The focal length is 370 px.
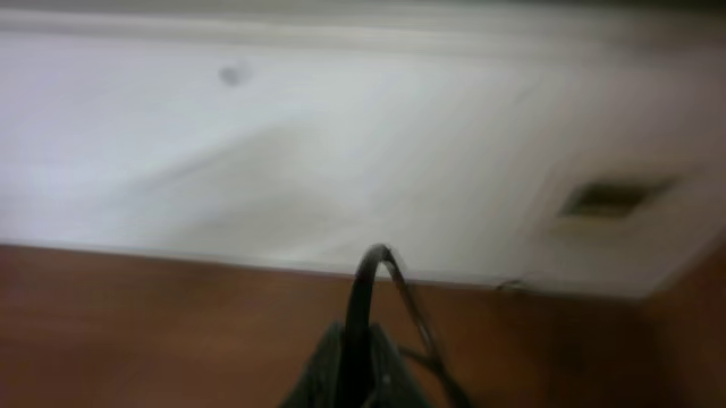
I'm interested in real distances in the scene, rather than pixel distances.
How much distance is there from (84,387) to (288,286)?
0.933 feet

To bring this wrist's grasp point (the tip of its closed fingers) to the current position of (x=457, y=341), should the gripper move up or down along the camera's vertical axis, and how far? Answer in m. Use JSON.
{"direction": "down", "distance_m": 0.163}

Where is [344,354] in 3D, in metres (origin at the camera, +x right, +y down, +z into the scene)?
(-0.003, 0.030, 0.074)

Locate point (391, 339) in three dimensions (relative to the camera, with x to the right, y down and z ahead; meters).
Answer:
(0.046, 0.194, 0.522)

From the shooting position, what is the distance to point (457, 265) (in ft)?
1.810

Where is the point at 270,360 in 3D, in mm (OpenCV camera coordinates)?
(-121, 213, 496)

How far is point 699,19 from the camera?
0.326m

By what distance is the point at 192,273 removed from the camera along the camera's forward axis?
0.585m

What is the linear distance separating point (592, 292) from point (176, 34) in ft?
2.154

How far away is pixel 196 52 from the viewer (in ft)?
1.101

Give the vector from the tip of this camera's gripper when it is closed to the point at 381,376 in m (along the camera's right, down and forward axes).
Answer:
(0.004, -0.005, -0.031)

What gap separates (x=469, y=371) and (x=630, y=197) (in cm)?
29.4

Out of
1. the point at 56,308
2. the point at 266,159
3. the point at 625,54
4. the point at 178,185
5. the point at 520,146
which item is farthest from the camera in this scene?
the point at 56,308

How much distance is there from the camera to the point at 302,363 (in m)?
0.496

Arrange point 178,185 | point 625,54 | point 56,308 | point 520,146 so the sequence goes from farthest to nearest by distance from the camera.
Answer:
point 56,308 → point 178,185 → point 520,146 → point 625,54

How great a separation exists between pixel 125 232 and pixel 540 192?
588mm

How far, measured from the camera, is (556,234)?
1.564ft

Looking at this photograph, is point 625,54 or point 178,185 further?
point 178,185

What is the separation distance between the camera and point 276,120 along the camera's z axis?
0.386 meters

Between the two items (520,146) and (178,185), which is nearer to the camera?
(520,146)

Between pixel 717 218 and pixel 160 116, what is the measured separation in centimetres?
64.6

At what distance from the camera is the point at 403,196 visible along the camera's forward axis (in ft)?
1.486

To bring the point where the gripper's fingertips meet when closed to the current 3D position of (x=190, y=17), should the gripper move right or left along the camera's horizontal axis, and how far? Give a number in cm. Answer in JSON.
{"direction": "left", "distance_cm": 15.7}

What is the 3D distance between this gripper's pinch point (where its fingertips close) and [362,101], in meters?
0.298

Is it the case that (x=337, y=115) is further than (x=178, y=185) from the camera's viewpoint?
No

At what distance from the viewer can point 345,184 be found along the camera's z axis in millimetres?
446

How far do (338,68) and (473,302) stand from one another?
0.409 m
